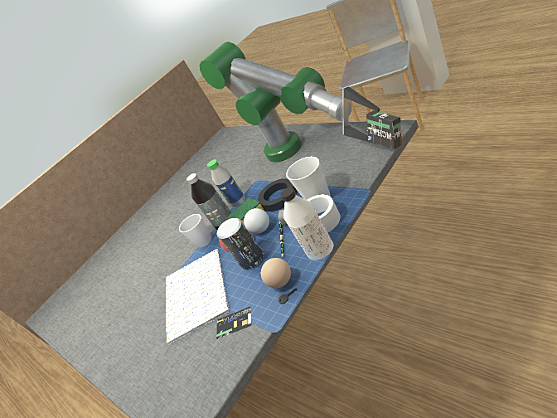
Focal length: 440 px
closer one (the can located at (240, 243), the point at (176, 102))	can located at (240, 243)
point-to-point distance the book located at (195, 296)–the ball located at (275, 273) (centimetres)	25.6
camera-to-book located at (195, 296) distance (centimetres)	108.1
depth at the ball located at (275, 273) (centimetres)	93.8
distance from camera to the point at (349, 132) (centimetres)	119.7
